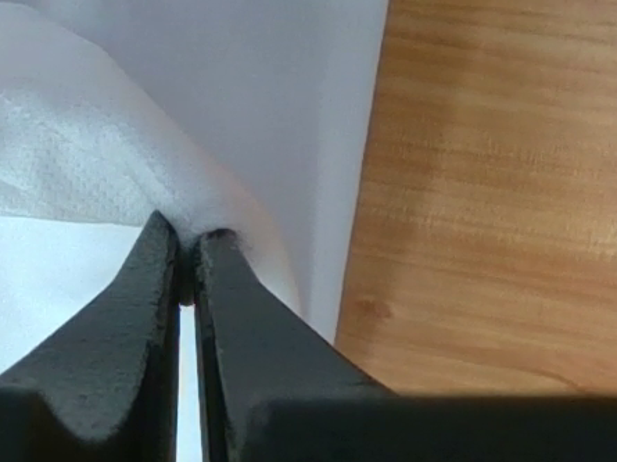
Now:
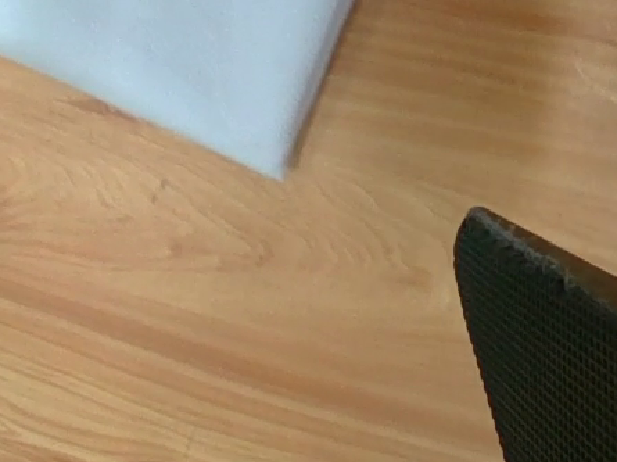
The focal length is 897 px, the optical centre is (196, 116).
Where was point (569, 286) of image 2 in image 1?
on the gripper
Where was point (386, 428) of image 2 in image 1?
out of view
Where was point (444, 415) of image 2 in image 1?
out of view
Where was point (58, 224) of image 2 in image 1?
out of view
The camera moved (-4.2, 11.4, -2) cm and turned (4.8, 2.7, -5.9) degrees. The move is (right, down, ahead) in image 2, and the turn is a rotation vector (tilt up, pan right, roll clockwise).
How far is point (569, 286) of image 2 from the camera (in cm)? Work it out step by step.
Match in image 1: it moves with the camera, so can't triangulate
Depth by eye ≈ 10.5 cm
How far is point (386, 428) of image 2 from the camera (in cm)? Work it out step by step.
Match in image 1: out of view, so can't triangulate
Depth by eye ≈ 28.5 cm
